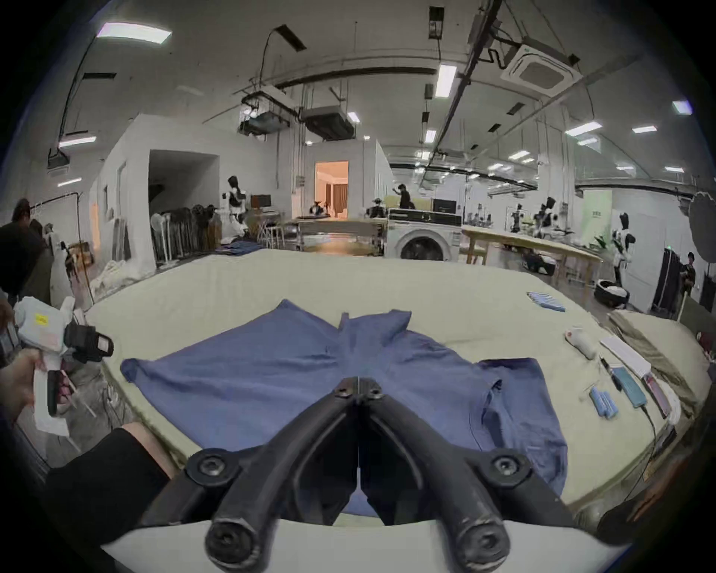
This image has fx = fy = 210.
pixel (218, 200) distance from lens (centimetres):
404.2
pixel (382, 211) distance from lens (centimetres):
287.1
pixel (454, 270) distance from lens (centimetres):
96.4
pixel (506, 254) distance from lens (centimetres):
501.9
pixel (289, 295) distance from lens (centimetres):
61.1
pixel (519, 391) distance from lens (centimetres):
26.0
